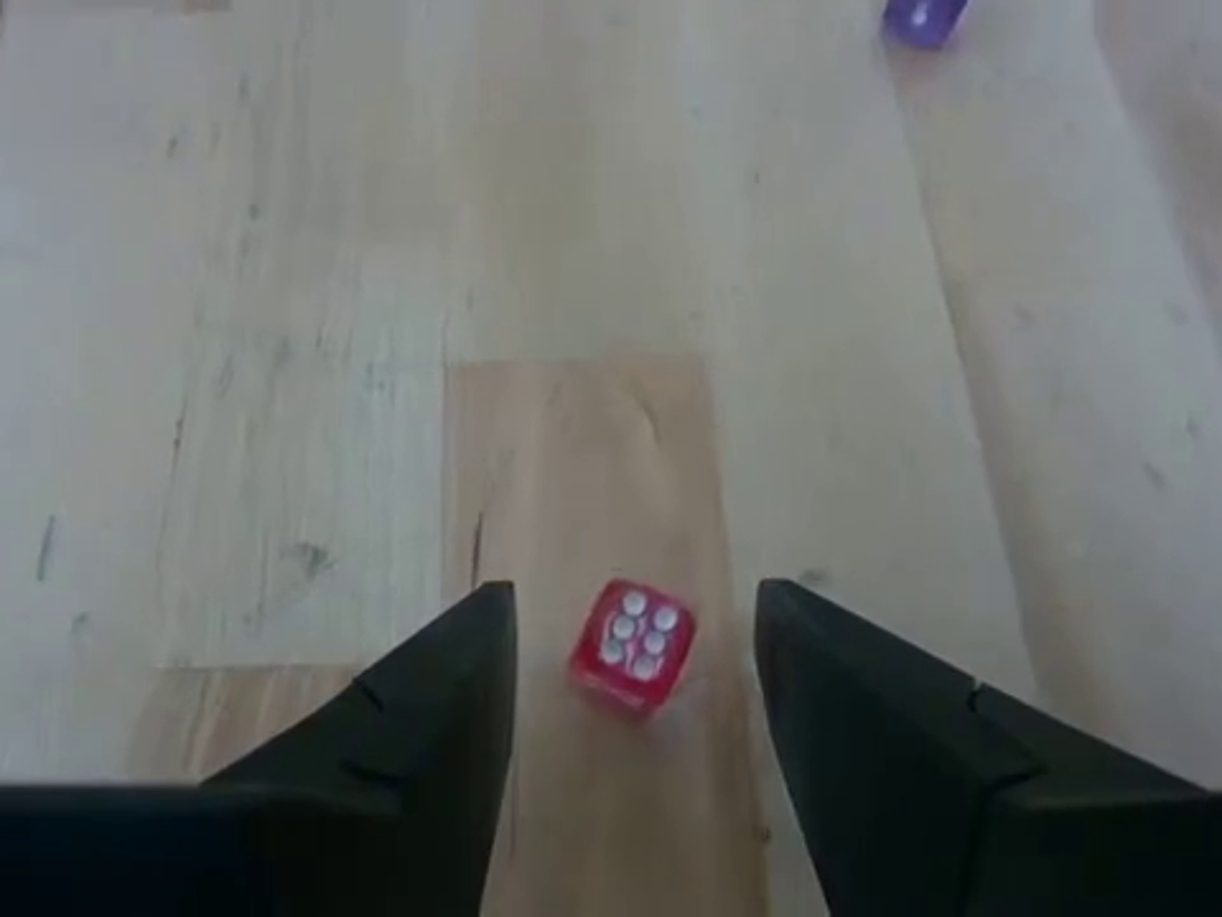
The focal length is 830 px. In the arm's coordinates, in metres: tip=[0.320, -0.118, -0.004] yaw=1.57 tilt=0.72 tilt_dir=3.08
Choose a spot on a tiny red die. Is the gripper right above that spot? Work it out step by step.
Tiny red die: at (630, 648)
Spot straight below the gripper: (643, 609)
Error right in the picture ≈ -0.002 m
Error up in the picture ≈ -0.004 m
Picture right, in the arm's axes = (cos(yaw), sin(yaw)) = (cos(1.57), sin(1.57)) = (0.001, 1.000)
Picture up, in the arm's axes = (-sin(yaw), cos(yaw)) = (-1.000, 0.001)
Move = error right · picture right + error up · picture up = -0.002 · (0.001, 1.000) + (-0.004) · (-1.000, 0.001) = (0.004, -0.002) m
New position = tip + move = (0.320, -0.118) + (0.004, -0.002) = (0.324, -0.120) m
Length of the move = √(0.004² + (-0.002)²) = 0.004 m
Lined up (within 0.02 m)? 0.004 < 0.02, so yes
